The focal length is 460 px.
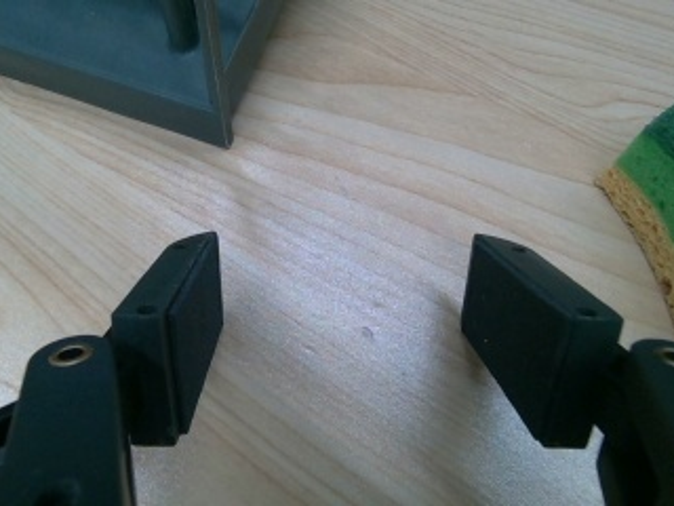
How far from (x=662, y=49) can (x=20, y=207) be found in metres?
0.211

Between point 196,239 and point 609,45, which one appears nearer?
point 196,239

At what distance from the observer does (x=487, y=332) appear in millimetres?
87

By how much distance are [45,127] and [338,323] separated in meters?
0.105

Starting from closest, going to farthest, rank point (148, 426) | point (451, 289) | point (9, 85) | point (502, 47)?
1. point (148, 426)
2. point (451, 289)
3. point (9, 85)
4. point (502, 47)

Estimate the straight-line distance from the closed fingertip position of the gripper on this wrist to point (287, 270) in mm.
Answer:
14

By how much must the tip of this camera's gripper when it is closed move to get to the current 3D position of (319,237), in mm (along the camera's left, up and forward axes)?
(6, 11, 6)

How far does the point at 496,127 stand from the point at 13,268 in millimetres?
139

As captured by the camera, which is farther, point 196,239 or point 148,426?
point 196,239

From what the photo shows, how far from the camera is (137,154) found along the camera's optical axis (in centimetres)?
12.8

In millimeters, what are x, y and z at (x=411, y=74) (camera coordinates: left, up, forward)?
(-24, 58, 151)

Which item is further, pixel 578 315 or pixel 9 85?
pixel 9 85

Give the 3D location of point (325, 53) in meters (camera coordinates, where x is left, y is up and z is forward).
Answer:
(0.004, 0.067, 0.154)

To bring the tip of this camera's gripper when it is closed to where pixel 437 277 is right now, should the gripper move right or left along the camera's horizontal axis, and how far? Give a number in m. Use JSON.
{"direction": "right", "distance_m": 0.023}

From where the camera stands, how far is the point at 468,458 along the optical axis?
0.096 metres

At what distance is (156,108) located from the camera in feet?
0.414

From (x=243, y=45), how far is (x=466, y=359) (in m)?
0.102

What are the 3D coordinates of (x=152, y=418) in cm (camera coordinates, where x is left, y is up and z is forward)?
(2.8, -2.5, 6.7)

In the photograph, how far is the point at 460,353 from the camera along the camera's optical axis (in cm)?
10.6

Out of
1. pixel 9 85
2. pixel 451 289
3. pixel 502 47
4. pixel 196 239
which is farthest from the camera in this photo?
pixel 502 47

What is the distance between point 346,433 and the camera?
96mm

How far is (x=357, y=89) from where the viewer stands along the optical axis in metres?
0.146

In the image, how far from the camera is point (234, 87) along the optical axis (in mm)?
131

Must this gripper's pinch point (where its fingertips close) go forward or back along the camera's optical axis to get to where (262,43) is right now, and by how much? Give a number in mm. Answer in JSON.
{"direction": "forward", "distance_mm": 36}

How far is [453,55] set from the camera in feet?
0.514

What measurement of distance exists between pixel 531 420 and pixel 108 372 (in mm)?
64
